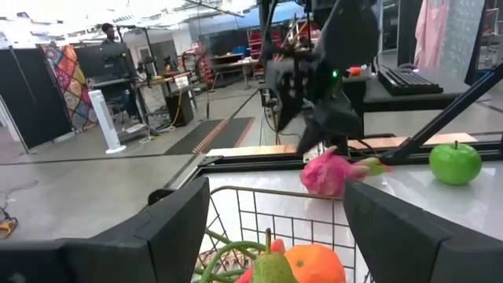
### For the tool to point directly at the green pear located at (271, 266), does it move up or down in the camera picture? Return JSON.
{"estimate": "down"}

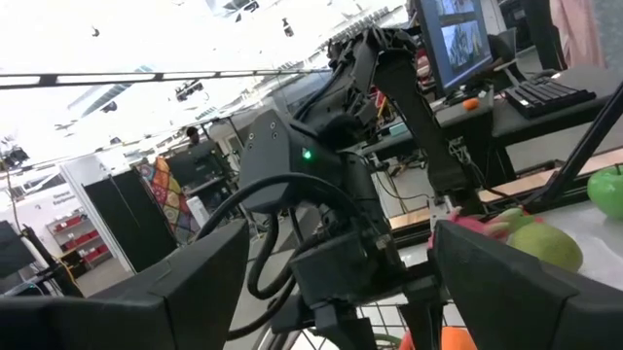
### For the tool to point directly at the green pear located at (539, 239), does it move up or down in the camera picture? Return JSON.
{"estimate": "down"}

